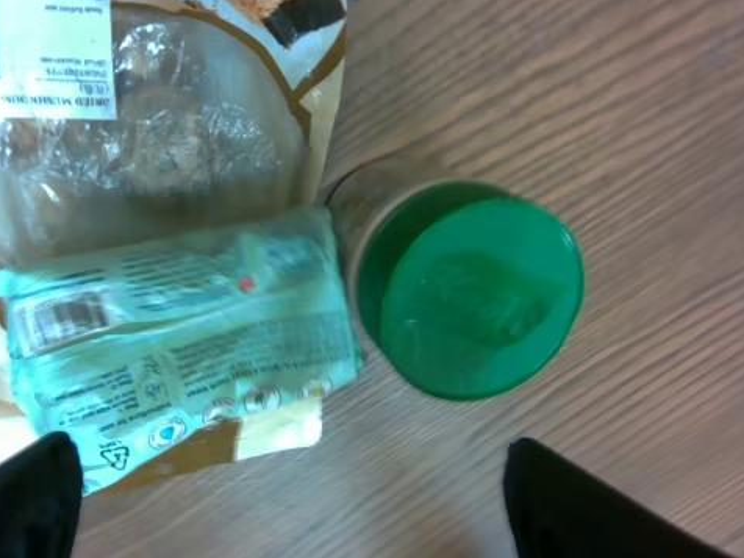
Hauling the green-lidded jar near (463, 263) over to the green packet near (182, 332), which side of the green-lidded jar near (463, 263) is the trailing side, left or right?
Right

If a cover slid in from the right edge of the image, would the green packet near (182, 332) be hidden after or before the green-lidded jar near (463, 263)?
After

